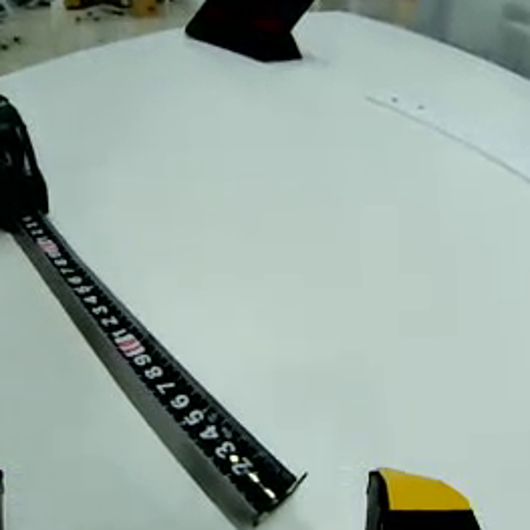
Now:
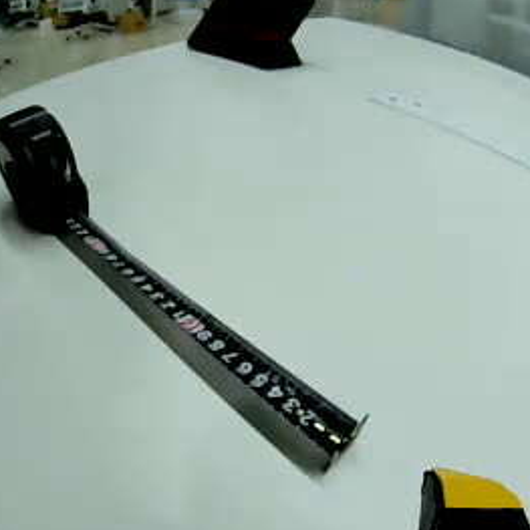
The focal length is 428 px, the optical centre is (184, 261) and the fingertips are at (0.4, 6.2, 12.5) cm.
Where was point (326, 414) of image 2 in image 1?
[263, 464]
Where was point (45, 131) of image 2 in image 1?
[3, 124]
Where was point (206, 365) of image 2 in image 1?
[140, 394]
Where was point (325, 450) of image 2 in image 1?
[254, 507]
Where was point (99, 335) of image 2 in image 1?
[38, 347]
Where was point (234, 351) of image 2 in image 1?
[172, 381]
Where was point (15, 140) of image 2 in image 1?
out of view
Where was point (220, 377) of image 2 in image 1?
[152, 410]
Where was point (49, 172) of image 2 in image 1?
[4, 167]
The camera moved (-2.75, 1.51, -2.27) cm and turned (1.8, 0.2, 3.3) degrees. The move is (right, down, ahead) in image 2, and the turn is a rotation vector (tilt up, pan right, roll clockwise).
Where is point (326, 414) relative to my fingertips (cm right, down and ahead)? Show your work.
Same point in image 1: (263, 464)
Lens distortion: noticeable, but triangulation still works here
With the camera's turn undone = (263, 464) rotated by (-1.8, -0.2, -3.3) degrees = (275, 476)
Shift in y = 476 - 414 = 62 px
Pixels from centre = 476 - 261 = 215 px
Depth = (focal length * move down - pixels from centre * move ahead) / shift = (428 * 1.51 - 215 * (-2.27)) / 62 = (646.28 - (-488.05)) / 62 = 1134.33 / 62 = 18.3 cm
Right of the camera: about 6.6 cm
Down from the camera: about 7.1 cm
From the fingertips = (right, down, depth) - fingertips = (6.6, 7.1, 18.3) - (0.4, 6.2, 12.5) = (6.2, 0.9, 5.8) cm
Would the fingertips close on that exact spot? no
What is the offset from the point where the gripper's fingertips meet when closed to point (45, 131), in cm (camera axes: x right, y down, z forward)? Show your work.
Same point in image 1: (3, 124)
Lens distortion: too large to triangulate
Estimated depth: about 28.6 cm
Right of the camera: about -10.0 cm
Down from the camera: about -9.4 cm
From the fingertips = (right, down, depth) - fingertips = (-10.0, -9.4, 28.6) - (0.4, 6.2, 12.5) = (-10.4, -15.6, 16.1) cm
Would the fingertips close on that exact spot? no
